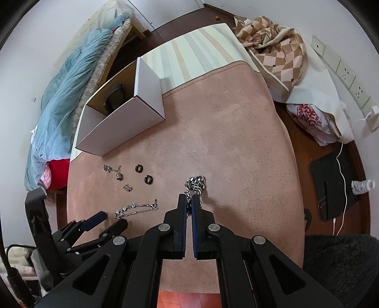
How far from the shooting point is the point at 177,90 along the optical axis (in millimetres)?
235

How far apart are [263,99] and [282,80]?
0.42 metres

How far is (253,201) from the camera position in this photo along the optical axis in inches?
5.64

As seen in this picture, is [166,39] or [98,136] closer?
[98,136]

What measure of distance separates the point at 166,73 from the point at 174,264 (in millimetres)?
339

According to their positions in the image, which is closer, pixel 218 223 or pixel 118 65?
pixel 218 223

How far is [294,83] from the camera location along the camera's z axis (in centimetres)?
39.6

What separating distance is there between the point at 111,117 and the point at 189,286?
259 millimetres

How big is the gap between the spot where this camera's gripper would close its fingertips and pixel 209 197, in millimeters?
44

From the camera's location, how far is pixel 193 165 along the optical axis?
0.18m

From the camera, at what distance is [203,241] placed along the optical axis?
67 mm

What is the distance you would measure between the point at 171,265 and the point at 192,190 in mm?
110

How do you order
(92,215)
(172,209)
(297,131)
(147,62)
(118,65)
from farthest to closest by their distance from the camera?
(118,65), (297,131), (147,62), (92,215), (172,209)

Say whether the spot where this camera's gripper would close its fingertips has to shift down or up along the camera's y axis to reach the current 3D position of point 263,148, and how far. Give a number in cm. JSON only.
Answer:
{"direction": "up", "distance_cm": 5.2}

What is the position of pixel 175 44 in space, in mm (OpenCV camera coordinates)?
(-33, -309, 293)

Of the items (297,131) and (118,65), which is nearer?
(297,131)

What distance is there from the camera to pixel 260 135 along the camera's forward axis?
158 mm

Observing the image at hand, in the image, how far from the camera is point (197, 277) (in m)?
0.14

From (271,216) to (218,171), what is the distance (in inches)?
3.24

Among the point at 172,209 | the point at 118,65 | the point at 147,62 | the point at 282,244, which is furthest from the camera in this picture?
the point at 118,65

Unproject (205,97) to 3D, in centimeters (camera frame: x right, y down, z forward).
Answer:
(2.5, -9.6, 20.5)

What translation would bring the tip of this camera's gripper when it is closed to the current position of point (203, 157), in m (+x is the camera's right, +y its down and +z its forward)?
(0.017, -0.041, 0.053)

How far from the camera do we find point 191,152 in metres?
0.19

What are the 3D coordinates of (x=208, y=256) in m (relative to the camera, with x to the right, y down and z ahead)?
(0.010, 0.048, 0.063)

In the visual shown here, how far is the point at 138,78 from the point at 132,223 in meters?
0.22

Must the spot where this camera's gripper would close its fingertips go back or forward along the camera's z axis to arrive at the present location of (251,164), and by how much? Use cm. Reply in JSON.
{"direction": "forward", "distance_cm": 2.5}

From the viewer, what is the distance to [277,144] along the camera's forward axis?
5.75 inches
